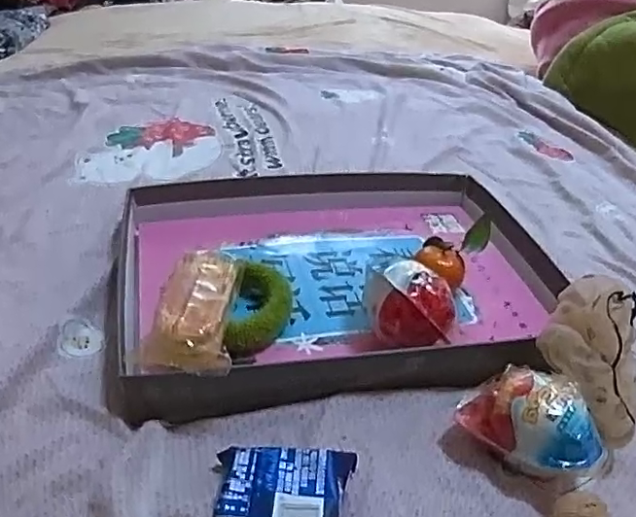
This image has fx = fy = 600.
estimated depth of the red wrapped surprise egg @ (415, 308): 33 centimeters.
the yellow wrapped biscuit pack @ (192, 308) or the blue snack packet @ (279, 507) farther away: The yellow wrapped biscuit pack.
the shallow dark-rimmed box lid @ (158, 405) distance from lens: 30 centimeters.
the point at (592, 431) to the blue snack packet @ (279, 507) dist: 16 centimeters.
